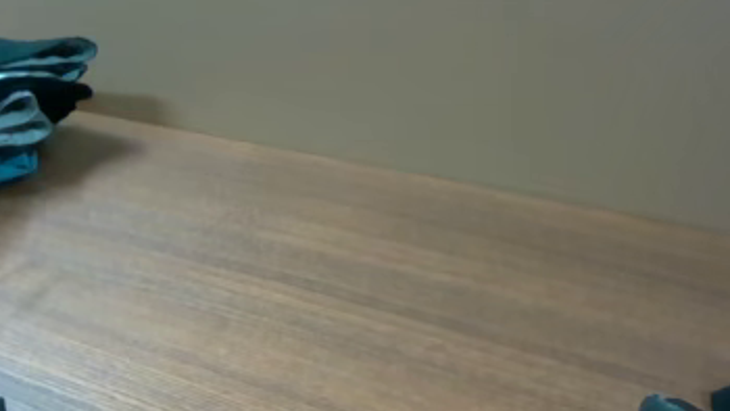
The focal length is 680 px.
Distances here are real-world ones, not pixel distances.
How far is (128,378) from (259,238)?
176mm

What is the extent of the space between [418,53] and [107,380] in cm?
37.7

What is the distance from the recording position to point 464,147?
62.6 cm

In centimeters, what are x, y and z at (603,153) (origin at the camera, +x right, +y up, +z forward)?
(20.1, 4.5, 58.4)

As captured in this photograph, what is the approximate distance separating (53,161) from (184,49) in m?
0.174

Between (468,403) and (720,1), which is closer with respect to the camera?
(468,403)

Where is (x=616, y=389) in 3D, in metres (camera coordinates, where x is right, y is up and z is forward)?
(0.142, -0.104, 0.397)

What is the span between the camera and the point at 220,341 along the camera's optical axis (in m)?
0.415

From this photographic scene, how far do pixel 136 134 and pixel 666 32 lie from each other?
0.521m

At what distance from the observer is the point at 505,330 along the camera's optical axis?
0.442 metres

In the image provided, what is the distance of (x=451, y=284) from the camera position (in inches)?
19.16

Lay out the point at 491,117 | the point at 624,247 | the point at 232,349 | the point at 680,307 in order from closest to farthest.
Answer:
the point at 232,349 → the point at 680,307 → the point at 624,247 → the point at 491,117

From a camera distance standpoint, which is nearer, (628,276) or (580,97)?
(628,276)

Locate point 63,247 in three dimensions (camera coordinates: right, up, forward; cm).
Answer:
(-23.0, -3.2, 50.2)

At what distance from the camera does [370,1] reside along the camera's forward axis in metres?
0.594

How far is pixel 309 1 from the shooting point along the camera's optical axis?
0.614 m

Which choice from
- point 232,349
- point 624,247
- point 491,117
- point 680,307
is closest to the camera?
point 232,349

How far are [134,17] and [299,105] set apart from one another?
205 mm

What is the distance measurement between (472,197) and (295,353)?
0.269 meters

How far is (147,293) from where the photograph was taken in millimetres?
455

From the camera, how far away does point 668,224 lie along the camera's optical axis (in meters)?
0.589

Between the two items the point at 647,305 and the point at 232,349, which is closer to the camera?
the point at 232,349

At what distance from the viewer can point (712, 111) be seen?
21.24 inches
